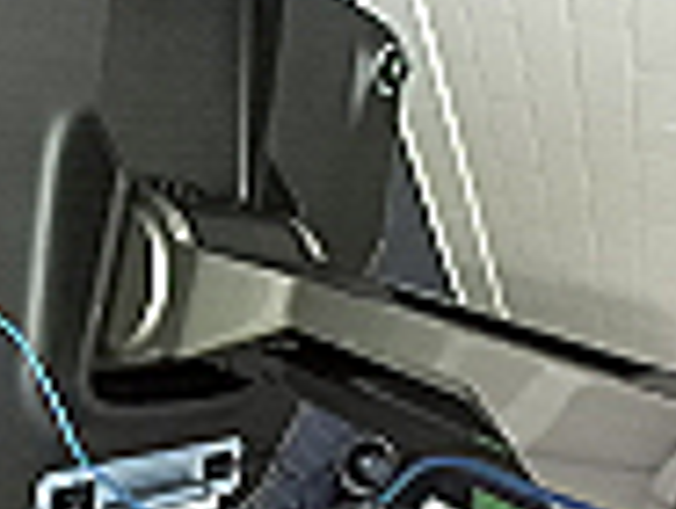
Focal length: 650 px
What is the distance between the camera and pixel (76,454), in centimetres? approximately 44.1 centimetres
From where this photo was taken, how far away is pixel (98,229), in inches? approximately 17.9 inches
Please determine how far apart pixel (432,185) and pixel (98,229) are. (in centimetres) approximately 117.9 centimetres
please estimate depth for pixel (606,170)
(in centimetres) approximately 137.7 centimetres
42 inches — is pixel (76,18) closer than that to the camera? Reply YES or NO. YES
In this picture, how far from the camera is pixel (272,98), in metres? approximately 0.626 metres
